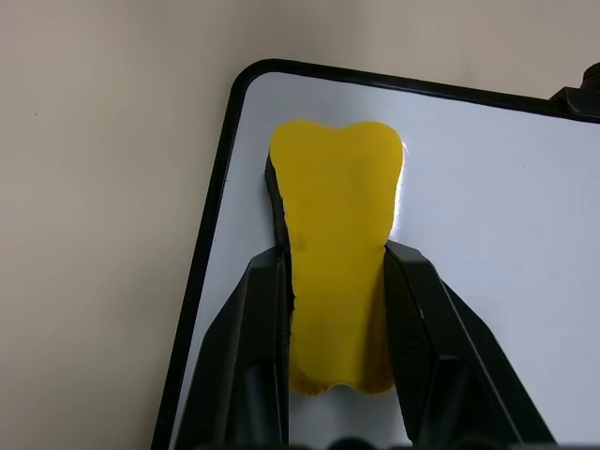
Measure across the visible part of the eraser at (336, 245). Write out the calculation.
Physical span ~ 6.6 cm
Edges: (336, 127), (336, 385)
Span in the image = 385 - 127 = 258 px
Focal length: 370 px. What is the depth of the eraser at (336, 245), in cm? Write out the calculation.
Depth = focal length * physical span / span in the image = 370 * 6.6 / 258 = 9.5 cm
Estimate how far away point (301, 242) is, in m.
0.093
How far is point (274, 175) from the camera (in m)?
0.098
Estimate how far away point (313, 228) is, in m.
0.094
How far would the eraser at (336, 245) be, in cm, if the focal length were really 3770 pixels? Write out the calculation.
Depth = focal length * physical span / span in the image = 3770 * 6.6 / 258 = 96.4 cm
